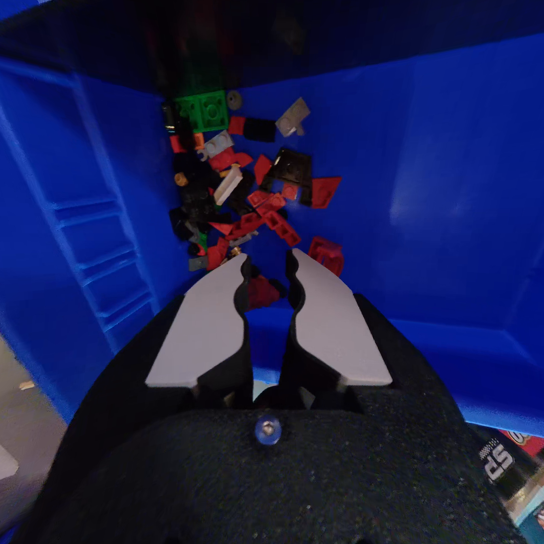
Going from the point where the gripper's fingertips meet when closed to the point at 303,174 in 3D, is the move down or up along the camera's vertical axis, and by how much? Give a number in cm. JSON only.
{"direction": "up", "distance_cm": 4.2}

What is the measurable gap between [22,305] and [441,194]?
17.8cm

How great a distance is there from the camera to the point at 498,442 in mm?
207

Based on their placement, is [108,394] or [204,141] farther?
[204,141]

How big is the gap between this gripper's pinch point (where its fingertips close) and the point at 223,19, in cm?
10.2

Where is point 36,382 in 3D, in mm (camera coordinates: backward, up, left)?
(-85, -41, 88)

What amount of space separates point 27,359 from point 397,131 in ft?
0.575

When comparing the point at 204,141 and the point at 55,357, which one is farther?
the point at 204,141

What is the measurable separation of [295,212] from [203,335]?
8.7cm

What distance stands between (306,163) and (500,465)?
30.3cm

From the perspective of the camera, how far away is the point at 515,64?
0.088 meters

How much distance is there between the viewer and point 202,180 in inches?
5.08

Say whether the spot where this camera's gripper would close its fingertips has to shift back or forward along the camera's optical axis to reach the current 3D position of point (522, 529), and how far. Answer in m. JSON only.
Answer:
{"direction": "forward", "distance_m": 1.366}

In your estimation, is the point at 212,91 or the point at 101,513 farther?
the point at 212,91

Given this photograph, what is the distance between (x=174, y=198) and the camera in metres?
0.131

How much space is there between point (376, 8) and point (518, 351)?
16.2cm

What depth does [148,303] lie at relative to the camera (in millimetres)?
120

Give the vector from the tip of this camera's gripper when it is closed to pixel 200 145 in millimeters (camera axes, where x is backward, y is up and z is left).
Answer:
(19, 60, 38)

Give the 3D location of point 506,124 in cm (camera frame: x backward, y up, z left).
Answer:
(-9.6, 6.2, -9.8)

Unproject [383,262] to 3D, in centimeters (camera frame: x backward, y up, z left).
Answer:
(-13.3, 0.6, -6.5)

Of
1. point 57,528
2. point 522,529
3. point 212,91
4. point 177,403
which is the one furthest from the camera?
point 522,529

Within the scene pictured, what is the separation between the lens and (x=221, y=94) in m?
0.111

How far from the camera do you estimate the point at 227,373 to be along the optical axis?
0.225ft

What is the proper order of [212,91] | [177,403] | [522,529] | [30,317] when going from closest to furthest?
[177,403] < [30,317] < [212,91] < [522,529]

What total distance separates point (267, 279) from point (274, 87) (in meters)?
0.104

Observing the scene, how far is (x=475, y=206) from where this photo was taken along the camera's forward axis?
0.363 feet

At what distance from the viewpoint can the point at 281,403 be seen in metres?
0.114
